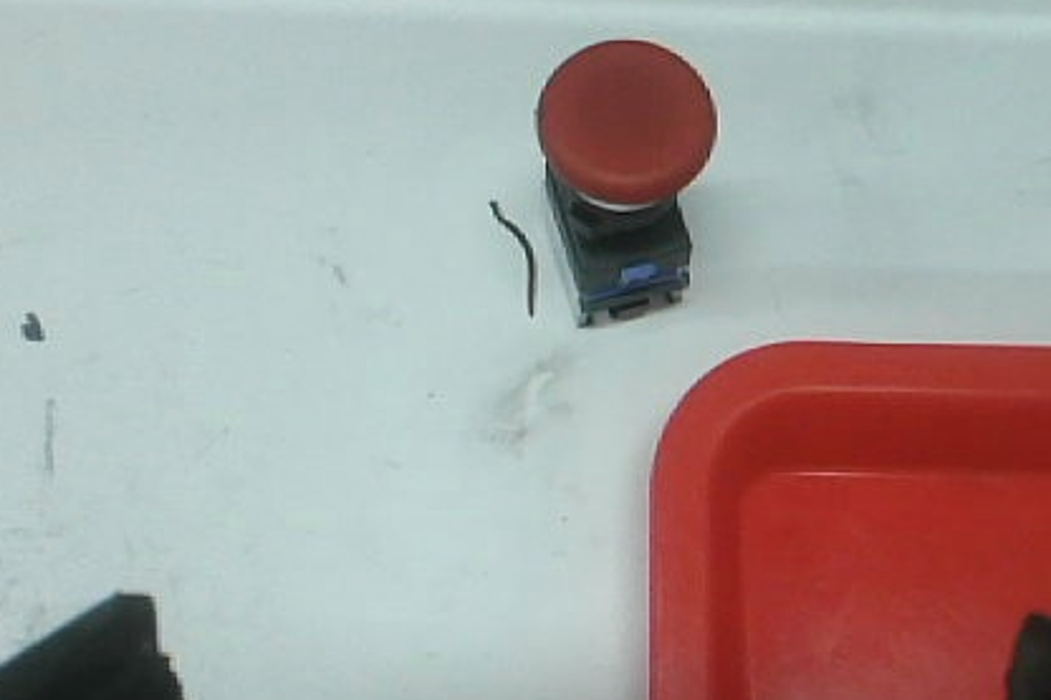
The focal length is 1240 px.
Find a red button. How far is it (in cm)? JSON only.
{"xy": [627, 114], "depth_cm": 26.1}
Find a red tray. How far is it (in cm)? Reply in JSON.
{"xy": [870, 509], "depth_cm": 30.9}
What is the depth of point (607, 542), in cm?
30.7
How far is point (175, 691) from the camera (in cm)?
9.2
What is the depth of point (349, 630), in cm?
29.9
